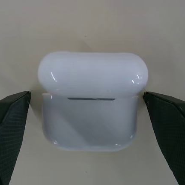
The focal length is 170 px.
- How wide is the white case at (91, 101) from the gripper's point of view?
(A) 30 millimetres
(B) 84 millimetres
(C) 50 millimetres
(D) 142 millimetres
- (C) 50 millimetres
- distance from camera to the white case at (91, 101)?
(A) 21 millimetres
(B) 42 millimetres
(C) 88 millimetres
- (C) 88 millimetres
